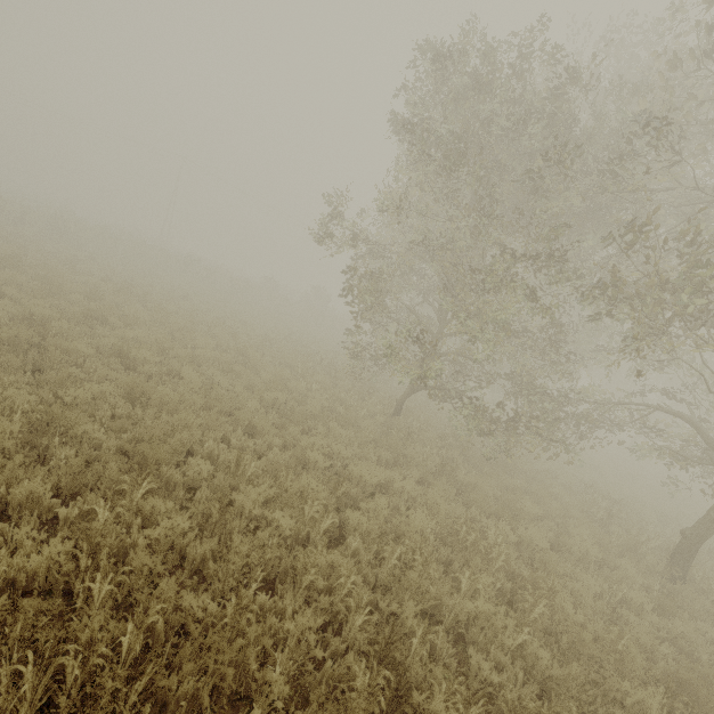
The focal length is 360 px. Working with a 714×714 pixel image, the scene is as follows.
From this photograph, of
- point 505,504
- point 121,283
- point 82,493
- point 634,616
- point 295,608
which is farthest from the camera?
point 121,283

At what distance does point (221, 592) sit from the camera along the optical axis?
4.34 m

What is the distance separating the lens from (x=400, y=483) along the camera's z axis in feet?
25.8

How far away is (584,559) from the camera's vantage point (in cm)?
814

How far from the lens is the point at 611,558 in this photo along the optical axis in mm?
8817

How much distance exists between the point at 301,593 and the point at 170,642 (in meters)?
1.61

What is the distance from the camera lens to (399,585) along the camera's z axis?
4.99 meters

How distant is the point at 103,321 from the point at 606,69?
2216 cm

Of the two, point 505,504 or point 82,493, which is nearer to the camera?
point 82,493

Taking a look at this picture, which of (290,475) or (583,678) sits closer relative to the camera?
(583,678)

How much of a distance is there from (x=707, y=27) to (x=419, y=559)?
1119 centimetres

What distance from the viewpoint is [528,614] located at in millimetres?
5412

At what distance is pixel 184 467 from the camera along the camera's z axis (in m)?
6.05

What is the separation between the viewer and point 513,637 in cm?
480

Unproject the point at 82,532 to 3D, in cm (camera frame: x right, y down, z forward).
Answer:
(-330, 210, 439)

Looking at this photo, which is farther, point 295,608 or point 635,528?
point 635,528

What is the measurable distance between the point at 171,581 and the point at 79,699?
1.18 meters

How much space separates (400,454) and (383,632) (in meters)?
5.40

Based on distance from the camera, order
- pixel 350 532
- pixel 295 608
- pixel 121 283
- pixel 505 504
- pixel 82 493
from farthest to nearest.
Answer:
pixel 121 283
pixel 505 504
pixel 350 532
pixel 82 493
pixel 295 608

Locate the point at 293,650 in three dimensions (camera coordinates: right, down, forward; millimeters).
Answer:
(-662, 3067, 3830)

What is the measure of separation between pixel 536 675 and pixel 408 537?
222 centimetres

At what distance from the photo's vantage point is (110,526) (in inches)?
165
